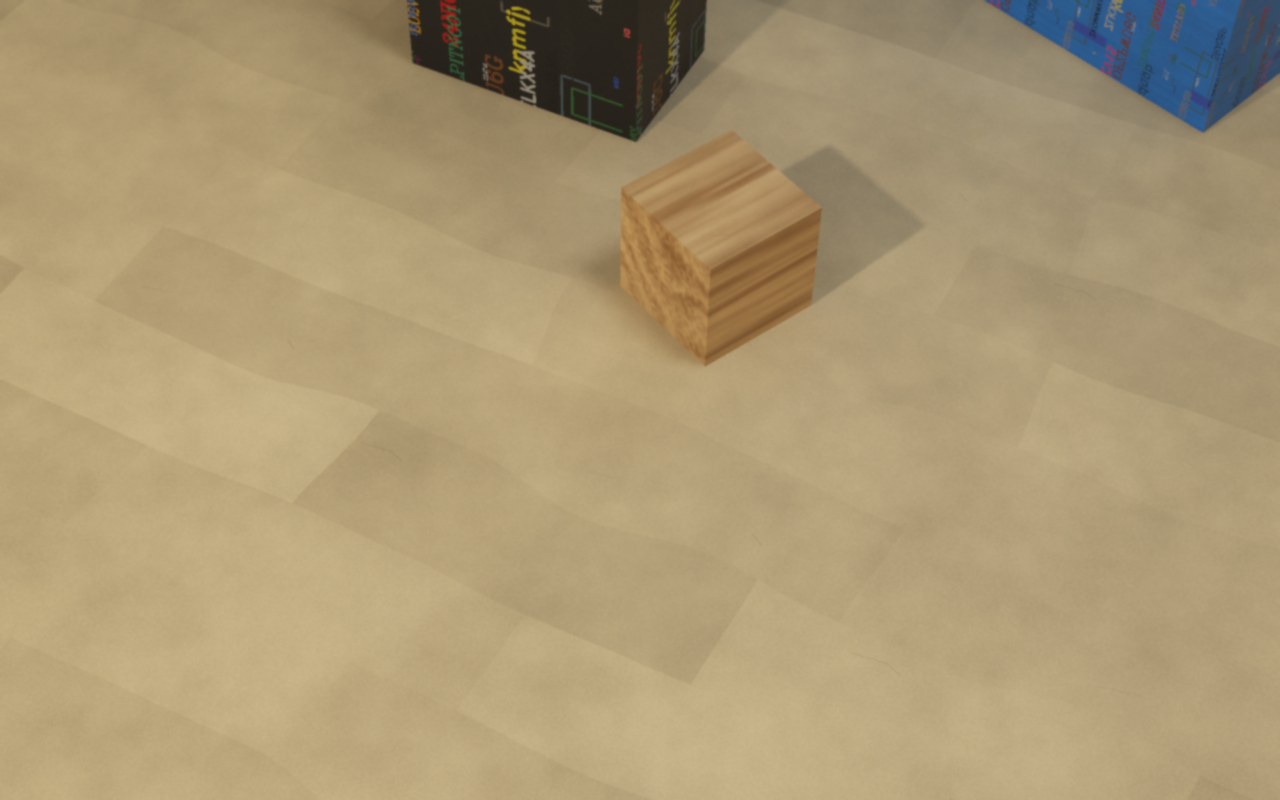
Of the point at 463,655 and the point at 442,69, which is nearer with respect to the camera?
the point at 463,655

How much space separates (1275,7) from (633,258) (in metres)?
0.275

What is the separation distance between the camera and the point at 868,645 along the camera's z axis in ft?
2.281

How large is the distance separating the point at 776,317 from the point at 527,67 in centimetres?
15.2

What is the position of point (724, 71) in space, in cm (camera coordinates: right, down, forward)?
(3.4, -13.4, 87.7)

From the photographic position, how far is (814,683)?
68.6 centimetres

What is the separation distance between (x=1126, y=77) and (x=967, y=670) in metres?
0.297

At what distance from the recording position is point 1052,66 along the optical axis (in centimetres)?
88.2

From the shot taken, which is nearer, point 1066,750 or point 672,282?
point 1066,750

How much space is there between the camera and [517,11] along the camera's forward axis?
82.7 cm

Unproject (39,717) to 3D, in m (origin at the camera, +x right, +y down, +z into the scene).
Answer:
(-0.188, 0.099, 0.673)

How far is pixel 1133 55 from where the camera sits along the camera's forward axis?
861 millimetres

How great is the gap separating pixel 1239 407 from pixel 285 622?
34.2 cm

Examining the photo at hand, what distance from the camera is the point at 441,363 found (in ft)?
2.531

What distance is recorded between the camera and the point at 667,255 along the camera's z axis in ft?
2.477

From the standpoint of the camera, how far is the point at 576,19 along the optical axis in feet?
2.674
